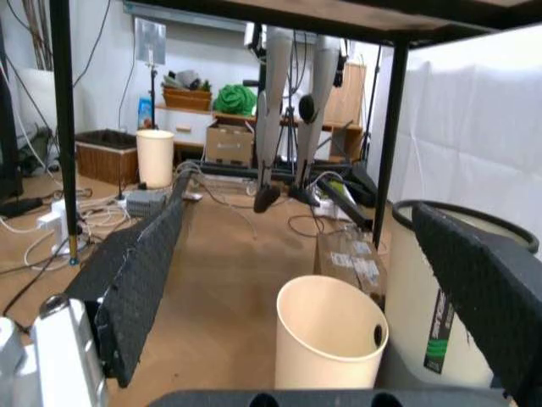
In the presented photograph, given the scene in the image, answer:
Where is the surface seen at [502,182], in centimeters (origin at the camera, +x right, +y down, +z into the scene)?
(103.8, -6.9, 120.8)

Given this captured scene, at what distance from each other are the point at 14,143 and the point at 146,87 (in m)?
1.124

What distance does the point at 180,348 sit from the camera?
0.794 metres

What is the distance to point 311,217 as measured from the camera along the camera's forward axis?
1779mm

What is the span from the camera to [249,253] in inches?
51.54

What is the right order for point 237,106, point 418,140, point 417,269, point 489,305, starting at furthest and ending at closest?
1. point 237,106
2. point 418,140
3. point 417,269
4. point 489,305

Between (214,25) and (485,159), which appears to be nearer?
(485,159)

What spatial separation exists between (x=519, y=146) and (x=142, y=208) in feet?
5.819

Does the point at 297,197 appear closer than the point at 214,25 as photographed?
Yes

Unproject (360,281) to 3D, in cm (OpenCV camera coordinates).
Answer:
(25.7, 16.5, 77.1)

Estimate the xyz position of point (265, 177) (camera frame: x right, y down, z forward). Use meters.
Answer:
(-0.015, -0.088, 1.238)

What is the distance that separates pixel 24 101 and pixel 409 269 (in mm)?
2541

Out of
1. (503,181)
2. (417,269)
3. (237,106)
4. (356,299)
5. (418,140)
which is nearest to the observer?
(417,269)

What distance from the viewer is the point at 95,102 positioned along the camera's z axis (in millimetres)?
2394

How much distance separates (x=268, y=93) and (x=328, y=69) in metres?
0.275

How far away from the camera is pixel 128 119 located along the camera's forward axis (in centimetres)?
245.9

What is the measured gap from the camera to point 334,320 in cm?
66.2

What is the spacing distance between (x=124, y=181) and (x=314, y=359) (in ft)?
5.826

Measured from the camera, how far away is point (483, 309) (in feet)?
0.300

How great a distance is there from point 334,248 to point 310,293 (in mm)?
300

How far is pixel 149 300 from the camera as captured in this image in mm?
93

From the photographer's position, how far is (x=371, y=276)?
80.2cm
